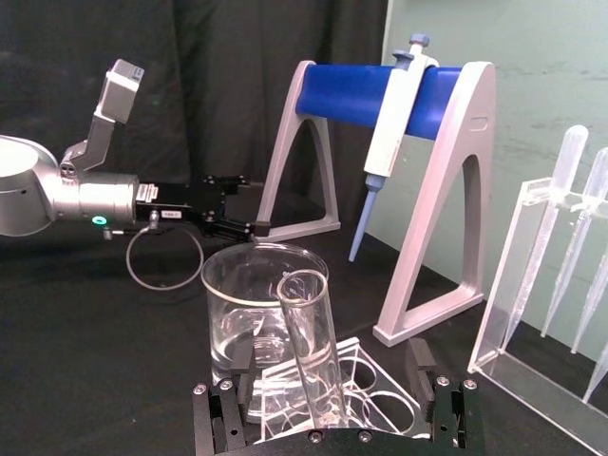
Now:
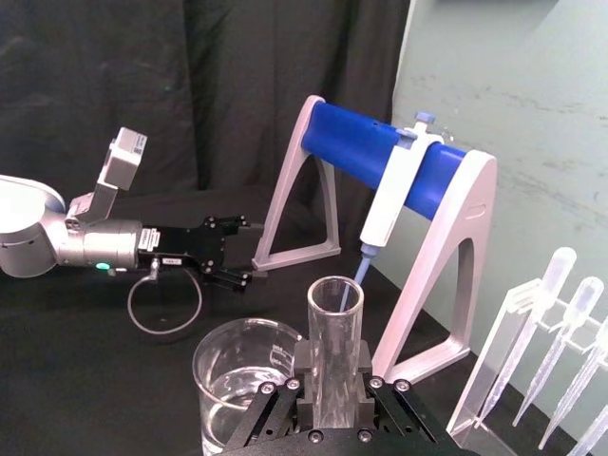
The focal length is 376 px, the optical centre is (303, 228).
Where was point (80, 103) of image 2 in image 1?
[70, 96]
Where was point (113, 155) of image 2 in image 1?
[110, 80]
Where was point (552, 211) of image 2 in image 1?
[546, 171]
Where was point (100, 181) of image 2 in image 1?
[96, 113]
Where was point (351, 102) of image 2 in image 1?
hidden
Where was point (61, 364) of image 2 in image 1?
[56, 326]
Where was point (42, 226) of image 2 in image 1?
[35, 174]
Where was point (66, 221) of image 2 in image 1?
[61, 168]
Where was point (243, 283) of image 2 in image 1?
[246, 231]
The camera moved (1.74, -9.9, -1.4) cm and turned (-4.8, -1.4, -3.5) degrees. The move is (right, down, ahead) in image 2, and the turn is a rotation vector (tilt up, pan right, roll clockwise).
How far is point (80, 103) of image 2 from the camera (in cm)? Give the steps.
Same point in image 1: (70, 96)
Lens distortion: small
Corrected for the turn = (70, 96) rotated by (4.8, 1.4, 3.5) degrees = (84, 48)
Parallax in y = 48 - 103 = -55 px
Pixels from centre = 48 - 228 = -180 px
Depth = (focal length * move down - pixels from centre * move ahead) / parallax = (376 * (-9.9) - (-180) * (-1.4)) / (-55) = (-3722.4 - 252) / (-55) = -3974.4 / (-55) = 72.3 cm
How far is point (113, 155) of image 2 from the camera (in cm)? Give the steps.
Same point in image 1: (110, 80)
Lens distortion: small
Corrected for the turn = (110, 80) rotated by (4.8, 1.4, 3.5) degrees = (125, 33)
Parallax in y = 33 - 155 = -122 px
Pixels from centre = 33 - 228 = -195 px
Depth = (focal length * move down - pixels from centre * move ahead) / parallax = (376 * (-9.9) - (-195) * (-1.4)) / (-122) = (-3722.4 - 273) / (-122) = -3995.4 / (-122) = 32.7 cm
